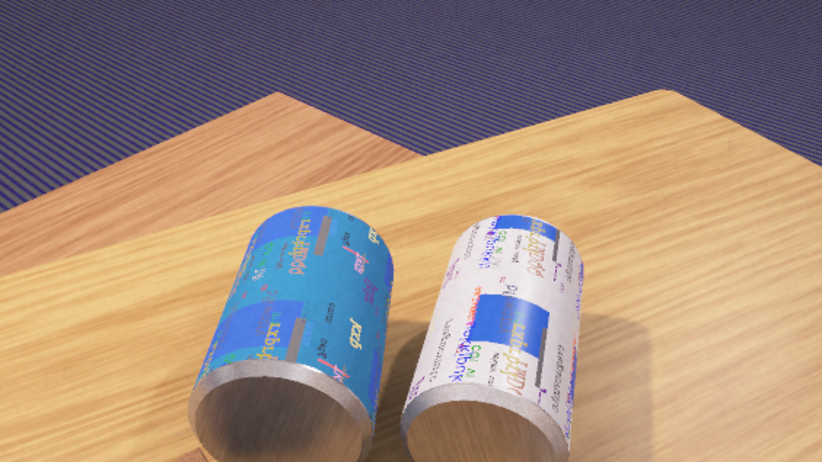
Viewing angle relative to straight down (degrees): 54°
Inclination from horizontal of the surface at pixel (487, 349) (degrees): 6°
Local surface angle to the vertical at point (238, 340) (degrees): 63°
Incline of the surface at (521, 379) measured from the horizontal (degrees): 19°
